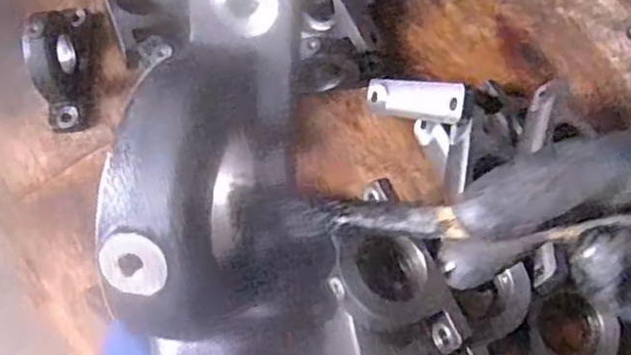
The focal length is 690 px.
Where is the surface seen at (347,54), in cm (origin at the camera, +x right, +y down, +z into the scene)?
(3.6, -13.7, 75.9)

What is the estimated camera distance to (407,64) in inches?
30.37

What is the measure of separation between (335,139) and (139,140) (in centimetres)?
57.5

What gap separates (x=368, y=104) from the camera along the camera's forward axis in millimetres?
771

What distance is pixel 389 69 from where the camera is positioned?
768mm

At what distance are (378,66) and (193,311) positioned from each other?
55.3cm

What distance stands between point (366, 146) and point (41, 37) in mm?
359

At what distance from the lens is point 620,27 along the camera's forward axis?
2.516 ft

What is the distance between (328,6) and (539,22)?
250 millimetres

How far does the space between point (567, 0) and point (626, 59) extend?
0.099m

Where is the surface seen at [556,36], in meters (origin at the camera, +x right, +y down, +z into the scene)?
(0.278, -0.162, 0.766)

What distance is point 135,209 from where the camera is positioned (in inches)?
7.89

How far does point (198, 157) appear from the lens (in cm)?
25.0

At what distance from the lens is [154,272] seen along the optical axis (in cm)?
20.2

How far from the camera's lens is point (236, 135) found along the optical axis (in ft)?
0.837

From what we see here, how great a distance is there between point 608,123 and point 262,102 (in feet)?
1.891

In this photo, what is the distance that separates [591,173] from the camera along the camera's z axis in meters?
0.192

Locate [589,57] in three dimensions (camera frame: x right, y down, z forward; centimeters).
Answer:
(31.1, -13.6, 75.4)
